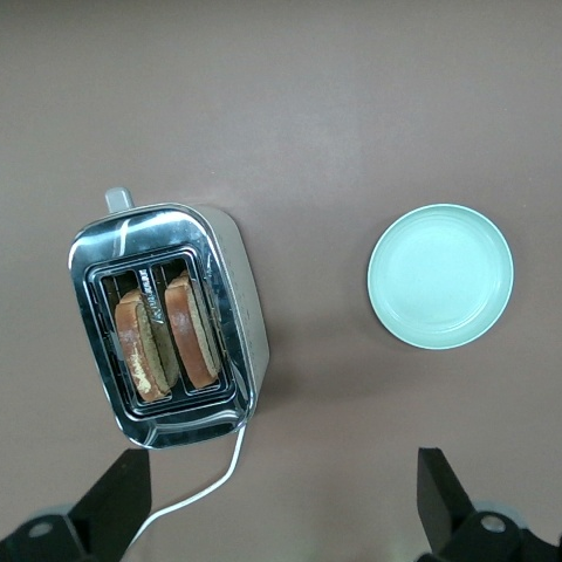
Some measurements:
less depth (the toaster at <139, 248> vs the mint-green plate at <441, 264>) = the toaster
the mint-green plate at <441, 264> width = 19.8cm
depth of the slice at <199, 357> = 41.7cm
